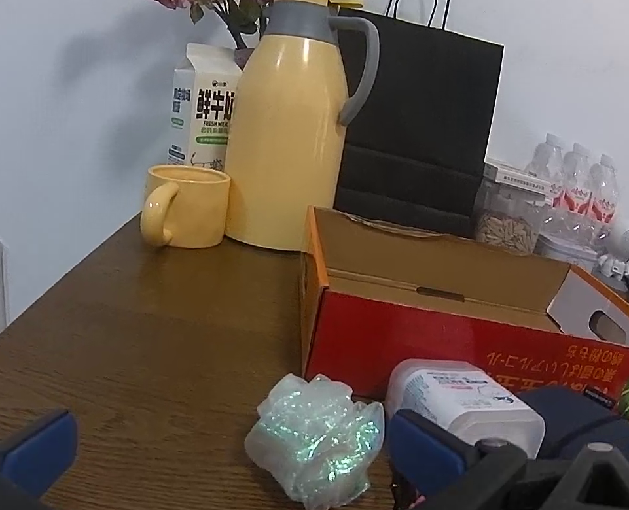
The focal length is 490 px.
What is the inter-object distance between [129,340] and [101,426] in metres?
0.099

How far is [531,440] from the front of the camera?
23.3cm

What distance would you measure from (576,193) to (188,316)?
709 mm

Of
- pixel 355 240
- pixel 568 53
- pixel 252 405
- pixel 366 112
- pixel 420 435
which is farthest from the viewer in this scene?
pixel 568 53

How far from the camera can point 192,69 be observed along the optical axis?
1.904 feet

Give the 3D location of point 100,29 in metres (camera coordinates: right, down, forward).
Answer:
(-0.348, -0.397, 0.717)

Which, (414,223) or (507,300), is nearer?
(507,300)

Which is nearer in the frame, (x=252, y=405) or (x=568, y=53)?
(x=252, y=405)

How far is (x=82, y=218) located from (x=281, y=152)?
0.475 m

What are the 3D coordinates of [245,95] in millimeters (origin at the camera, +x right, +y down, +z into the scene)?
(-73, -182, 533)

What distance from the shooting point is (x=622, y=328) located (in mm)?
418

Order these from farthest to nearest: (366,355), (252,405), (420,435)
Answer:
(366,355)
(252,405)
(420,435)

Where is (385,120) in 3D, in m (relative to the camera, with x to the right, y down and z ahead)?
(0.104, -0.192, 0.679)

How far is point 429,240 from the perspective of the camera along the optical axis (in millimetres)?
519

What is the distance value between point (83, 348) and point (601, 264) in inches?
34.88

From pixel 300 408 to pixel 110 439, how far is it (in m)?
0.104

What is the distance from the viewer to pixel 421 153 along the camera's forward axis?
0.688m

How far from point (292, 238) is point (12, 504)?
51.0 centimetres

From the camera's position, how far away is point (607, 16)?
717 millimetres

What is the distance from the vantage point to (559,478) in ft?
0.278

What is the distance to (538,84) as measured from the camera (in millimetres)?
761

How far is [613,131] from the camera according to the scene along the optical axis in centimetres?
78.5

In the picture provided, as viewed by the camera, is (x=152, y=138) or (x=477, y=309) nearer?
(x=477, y=309)
